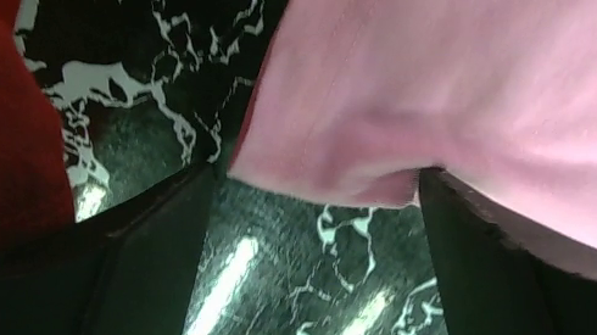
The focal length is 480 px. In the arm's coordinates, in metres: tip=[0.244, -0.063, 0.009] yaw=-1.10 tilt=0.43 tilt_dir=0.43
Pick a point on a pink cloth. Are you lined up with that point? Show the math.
Pink cloth: pixel (495, 22)
Spot straight below the gripper: (313, 180)
Error right in the picture ≈ 0.047 m
Error up in the picture ≈ 0.051 m
Picture right, in the arm's axes = (cos(yaw), sin(yaw)) = (cos(-1.10), sin(-1.10)) = (0.454, -0.891)
Picture up, in the arm's axes = (-sin(yaw), cos(yaw)) = (0.891, 0.454)
Move = error right · picture right + error up · picture up = 0.047 · (0.454, -0.891) + 0.051 · (0.891, 0.454) = (0.067, -0.019) m
Target = tip + move = (0.244, -0.063) + (0.067, -0.019) = (0.311, -0.082) m
Distance to move = √(0.067² + (-0.019)²) = 0.070 m
Lined up (within 0.02 m)? 0.070 ≥ 0.02, so no
